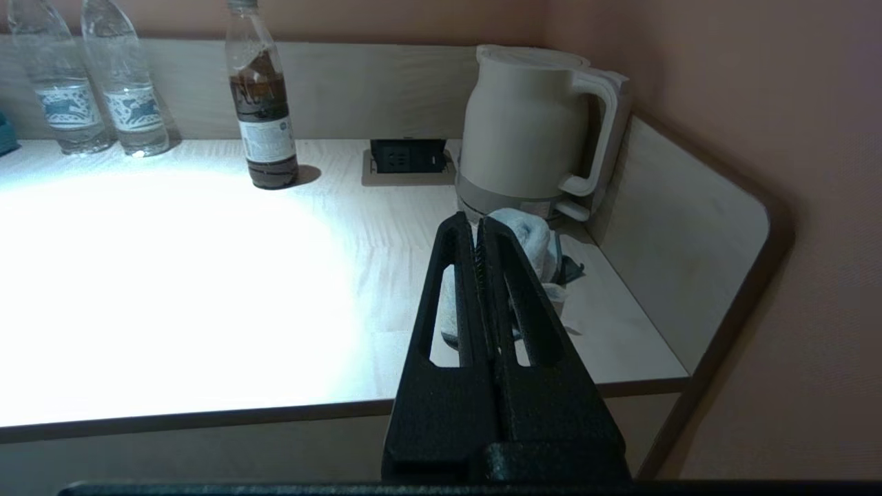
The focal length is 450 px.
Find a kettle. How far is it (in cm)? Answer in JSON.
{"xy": [528, 145], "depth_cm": 46.4}
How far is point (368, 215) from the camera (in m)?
0.545
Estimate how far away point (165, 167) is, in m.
0.628
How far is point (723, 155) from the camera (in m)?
0.341
